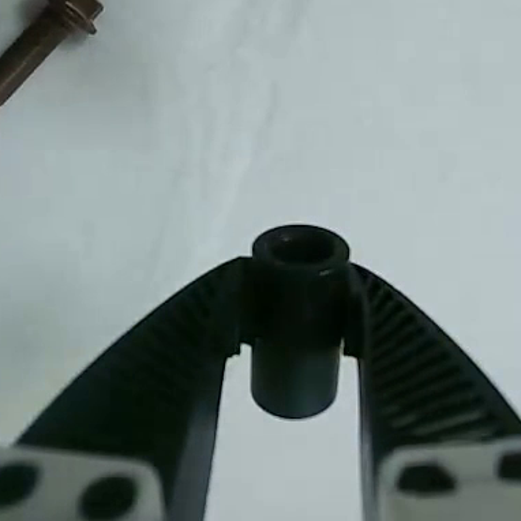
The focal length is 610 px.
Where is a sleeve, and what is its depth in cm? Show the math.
Location: (296, 323)
Edge pixels: (300, 225), (300, 418)
Span in pixels = 418 − 225 = 193 px
Actual span ≈ 4.2 cm
Distance from the camera = focal length × actual span ÷ span in pixels = 610 × 4.2 ÷ 193 = 13.3 cm
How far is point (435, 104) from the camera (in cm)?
22.2
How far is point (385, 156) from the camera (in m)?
0.221
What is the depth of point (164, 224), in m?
0.208
